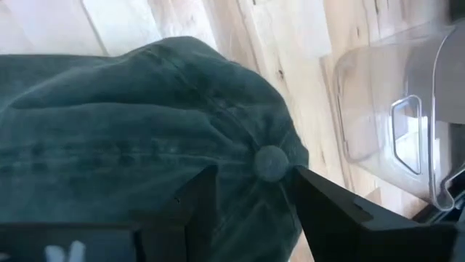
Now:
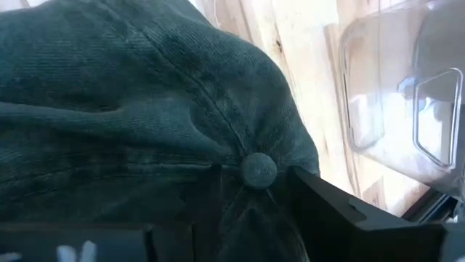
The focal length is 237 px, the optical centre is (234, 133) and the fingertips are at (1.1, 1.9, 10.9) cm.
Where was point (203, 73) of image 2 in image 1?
[216, 92]
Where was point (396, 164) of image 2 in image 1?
[388, 177]
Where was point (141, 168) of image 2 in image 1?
[169, 158]
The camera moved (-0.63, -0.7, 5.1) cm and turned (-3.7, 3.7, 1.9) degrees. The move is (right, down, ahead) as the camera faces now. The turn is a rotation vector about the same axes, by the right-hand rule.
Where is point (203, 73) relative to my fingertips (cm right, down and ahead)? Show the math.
Match in image 1: (216, 92)
Lens distortion: small, but the point shifts too little to triangulate reliably
Estimated depth: about 10.1 cm
Right of the camera = (x - centre x) * depth / focal length = (203 - 234) * 10.1 / 237 = -1.3 cm
Down from the camera = (y - centre y) * depth / focal length = (73 - 133) * 10.1 / 237 = -2.6 cm
Offset = (right, down, depth) - fingertips = (-1.3, -2.6, 10.1) - (1.1, 1.9, 10.9) = (-2.4, -4.5, -0.8) cm
Between the fingers? no
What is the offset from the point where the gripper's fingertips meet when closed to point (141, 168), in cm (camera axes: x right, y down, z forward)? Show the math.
Match in image 1: (169, 158)
Lens distortion: small
Without the rotation = (169, 158) rotated by (3.7, -3.7, -1.9) degrees = (153, 145)
Disparity in y = 145 - 168 = -23 px
Pixels from centre = 145 - 133 = 12 px
Depth = (focal length * move down - pixels from centre * move ahead) / disparity = (237 * (-0.7) - 12 * 5.1) / (-23) = (-165.9 - 61.2) / (-23) = -227.1 / (-23) = 9.9 cm
Right of the camera = (x - centre x) * depth / focal length = (141 - 234) * 9.9 / 237 = -3.9 cm
Down from the camera = (y - centre y) * depth / focal length = (168 - 133) * 9.9 / 237 = 1.5 cm
Offset = (right, down, depth) - fingertips = (-3.9, 1.5, 9.9) - (1.1, 1.9, 10.9) = (-5.0, -0.4, -1.0) cm
Between the fingers? maybe
